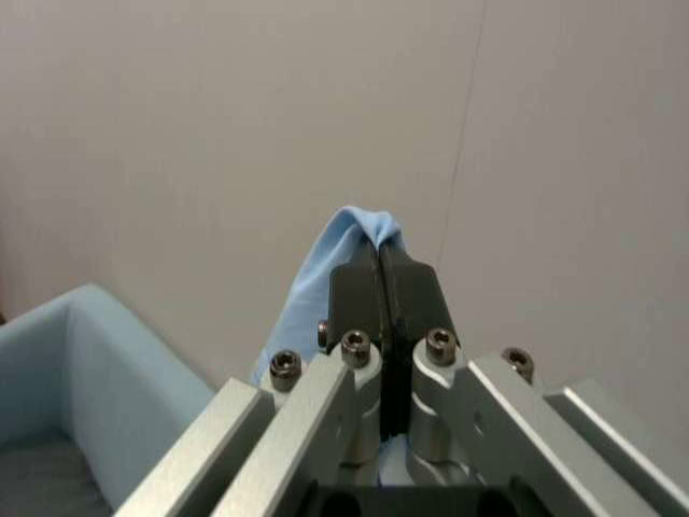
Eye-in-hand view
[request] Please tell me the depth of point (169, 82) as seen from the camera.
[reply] 99.1cm
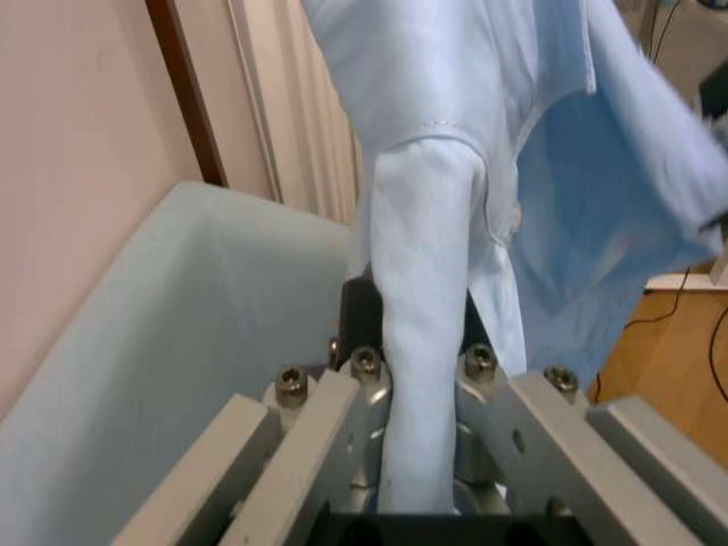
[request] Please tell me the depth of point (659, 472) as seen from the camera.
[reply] 6.4cm
